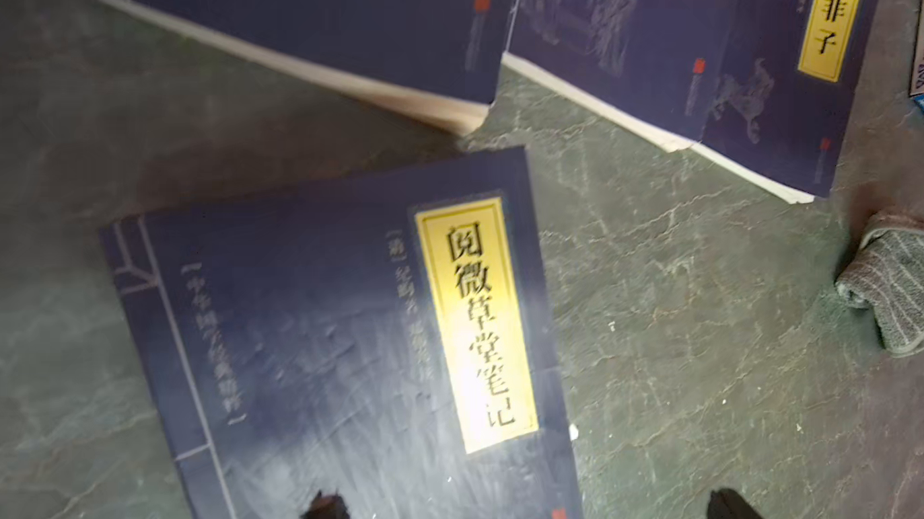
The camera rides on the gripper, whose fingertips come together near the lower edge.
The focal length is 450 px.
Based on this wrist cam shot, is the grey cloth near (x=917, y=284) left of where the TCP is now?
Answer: No.
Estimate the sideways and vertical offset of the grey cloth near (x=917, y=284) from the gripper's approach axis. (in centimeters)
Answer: right: 30.9 and down: 9.2
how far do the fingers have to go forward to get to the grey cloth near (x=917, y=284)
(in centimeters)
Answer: 25.1
